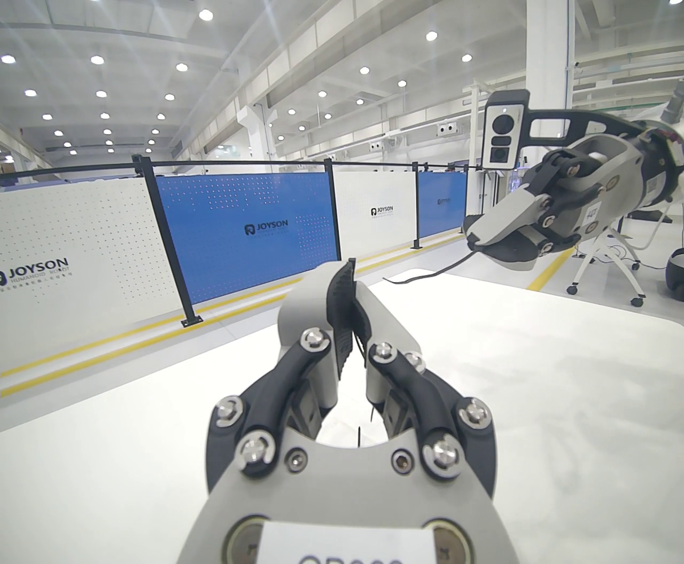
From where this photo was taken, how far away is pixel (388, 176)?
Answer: Approx. 2.890m
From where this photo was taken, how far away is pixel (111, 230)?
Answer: Approx. 1.518m
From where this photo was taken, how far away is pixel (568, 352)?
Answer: Approx. 0.358m
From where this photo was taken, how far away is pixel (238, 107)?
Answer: Approx. 5.156m
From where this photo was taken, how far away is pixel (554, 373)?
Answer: Approx. 0.324m
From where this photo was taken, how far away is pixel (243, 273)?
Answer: Approx. 2.101m
